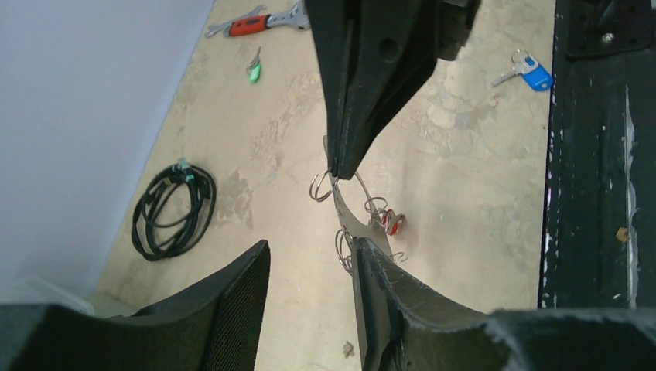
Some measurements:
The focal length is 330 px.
### what sideways move puts the gripper in line with the blue-tagged key?
(A) 9 in to the left
(B) 9 in to the right
B

### The blue-tagged key: still ahead of the fingertips after they advance 30 in in the direction they face?
(A) No
(B) Yes
A

